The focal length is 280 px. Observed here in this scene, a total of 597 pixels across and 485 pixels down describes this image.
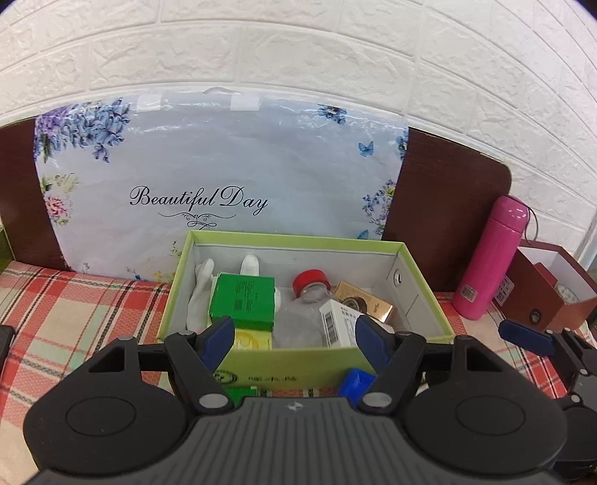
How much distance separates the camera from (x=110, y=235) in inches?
12.69

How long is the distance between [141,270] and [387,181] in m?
0.359

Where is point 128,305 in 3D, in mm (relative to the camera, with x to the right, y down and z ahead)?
(-222, 71, 319)

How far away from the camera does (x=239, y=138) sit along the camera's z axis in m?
0.273

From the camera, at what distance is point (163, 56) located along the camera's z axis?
22.4 cm

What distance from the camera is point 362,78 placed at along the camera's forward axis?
0.262m

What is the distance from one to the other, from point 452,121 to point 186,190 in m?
0.350

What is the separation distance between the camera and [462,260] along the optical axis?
1.318ft

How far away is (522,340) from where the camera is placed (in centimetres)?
16.0

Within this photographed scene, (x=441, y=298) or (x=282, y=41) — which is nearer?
(x=282, y=41)

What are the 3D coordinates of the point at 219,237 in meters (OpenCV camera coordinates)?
(-0.089, -0.018, 0.325)

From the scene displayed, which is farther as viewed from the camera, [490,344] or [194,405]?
[490,344]

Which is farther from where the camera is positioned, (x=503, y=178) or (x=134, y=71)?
(x=503, y=178)

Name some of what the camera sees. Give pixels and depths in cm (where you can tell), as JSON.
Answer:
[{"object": "floral plastic bag", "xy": [224, 168], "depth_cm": 29.0}, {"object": "white barcoded carton", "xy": [341, 323], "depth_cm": 26.4}, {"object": "small green carton", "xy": [243, 302], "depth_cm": 27.1}, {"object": "red-capped clear bottle", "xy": [310, 284]}, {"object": "light-green open box", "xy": [295, 241], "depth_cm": 33.7}, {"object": "gold box", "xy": [368, 302], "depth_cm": 33.0}]

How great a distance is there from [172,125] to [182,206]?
3.93 inches

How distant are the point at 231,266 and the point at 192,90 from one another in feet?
0.724

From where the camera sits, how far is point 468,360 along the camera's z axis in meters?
0.078

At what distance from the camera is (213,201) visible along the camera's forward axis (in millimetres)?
312
